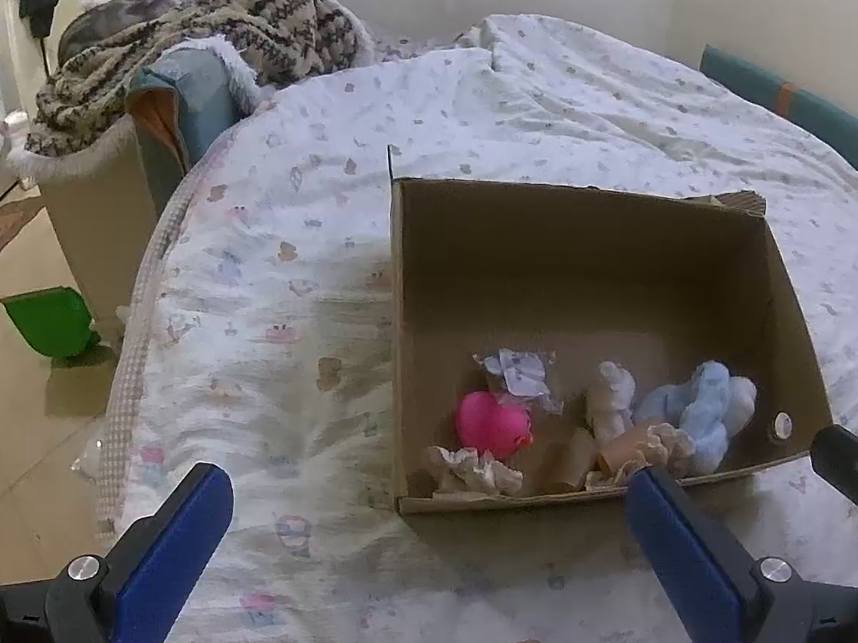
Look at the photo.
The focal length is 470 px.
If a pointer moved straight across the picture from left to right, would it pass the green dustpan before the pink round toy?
Yes.
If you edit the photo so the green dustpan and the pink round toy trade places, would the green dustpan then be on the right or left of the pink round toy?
Right.
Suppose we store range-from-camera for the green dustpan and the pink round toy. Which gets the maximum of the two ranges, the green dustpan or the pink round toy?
The green dustpan.
